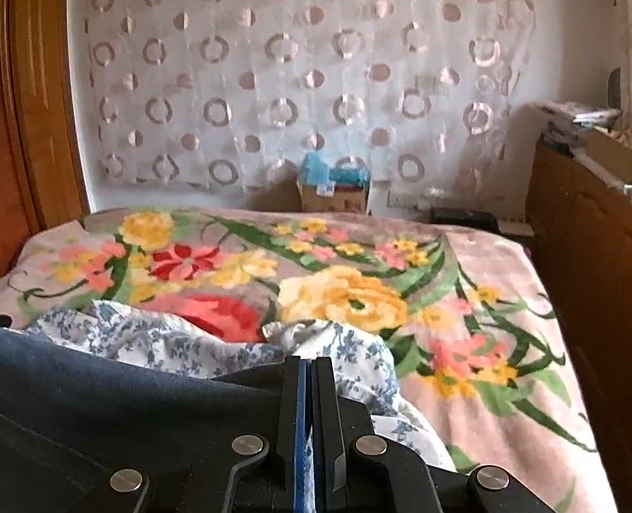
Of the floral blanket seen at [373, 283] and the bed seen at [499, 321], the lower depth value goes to the bed.
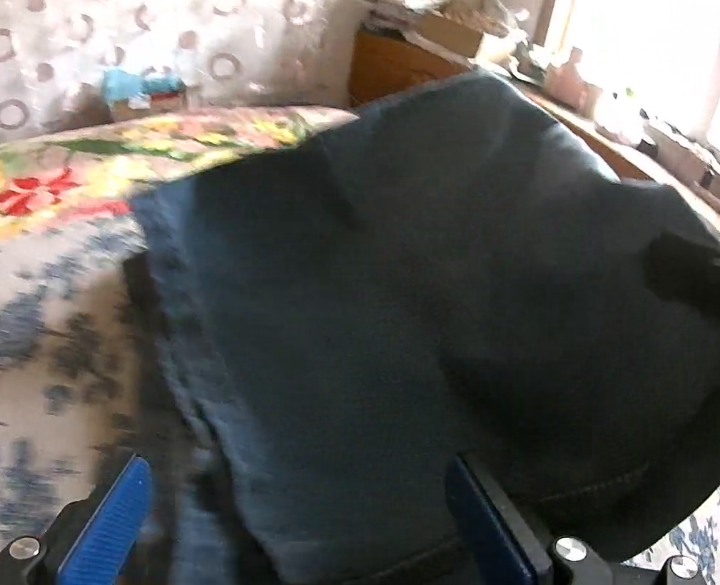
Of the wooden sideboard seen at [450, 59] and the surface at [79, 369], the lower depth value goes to the surface at [79, 369].
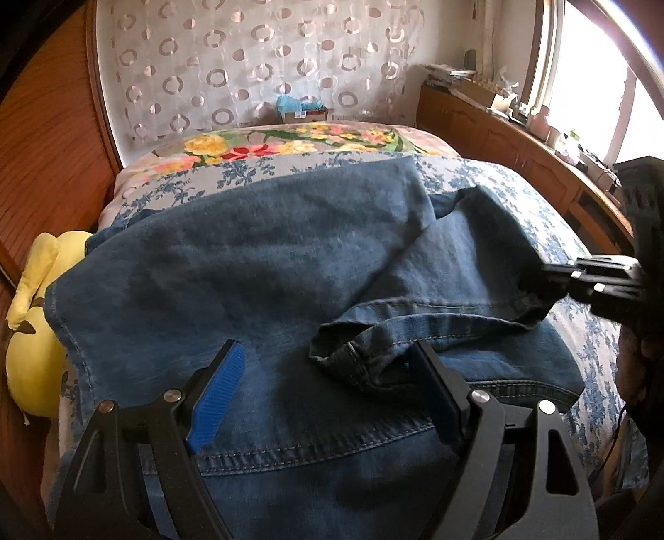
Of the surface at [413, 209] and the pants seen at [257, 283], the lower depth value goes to the pants seen at [257, 283].
